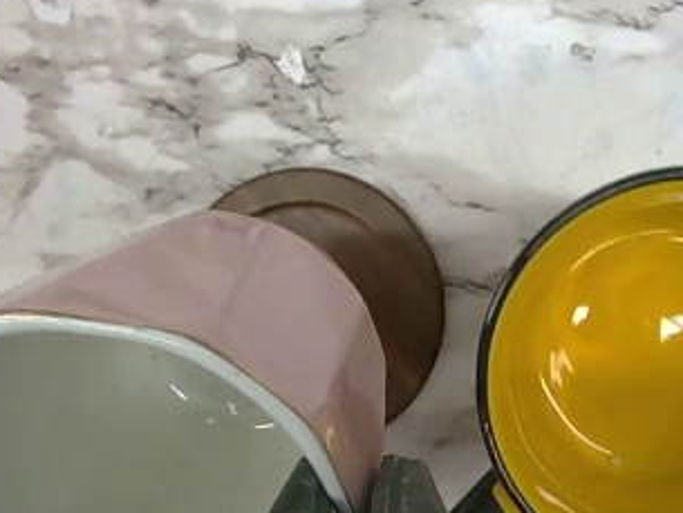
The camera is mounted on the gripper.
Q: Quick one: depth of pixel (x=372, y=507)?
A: 11.6 cm or so.
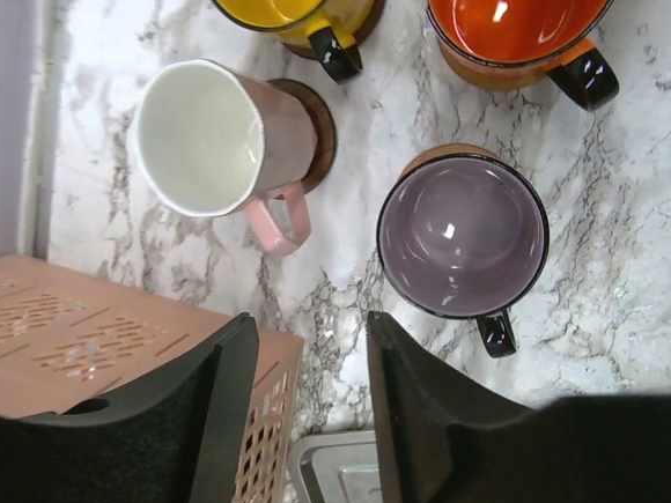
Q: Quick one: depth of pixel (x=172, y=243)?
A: 40.9 cm or so.
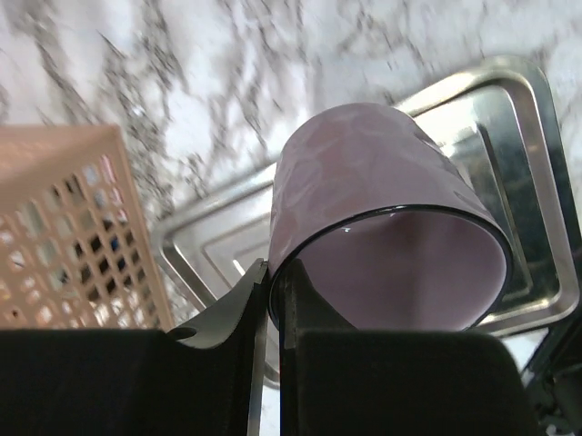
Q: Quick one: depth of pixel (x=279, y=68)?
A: 25.8 cm or so.
